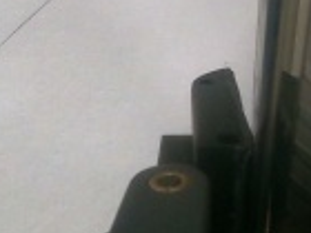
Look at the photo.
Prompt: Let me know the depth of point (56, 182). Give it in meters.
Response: About 0.16m.

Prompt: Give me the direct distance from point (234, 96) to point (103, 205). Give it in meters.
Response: About 0.07m.

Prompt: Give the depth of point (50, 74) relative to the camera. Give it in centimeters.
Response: About 18cm.

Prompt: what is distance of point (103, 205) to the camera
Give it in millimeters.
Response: About 161mm.

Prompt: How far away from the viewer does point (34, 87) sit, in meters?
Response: About 0.18m.

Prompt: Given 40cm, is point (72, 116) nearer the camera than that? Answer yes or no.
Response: Yes.

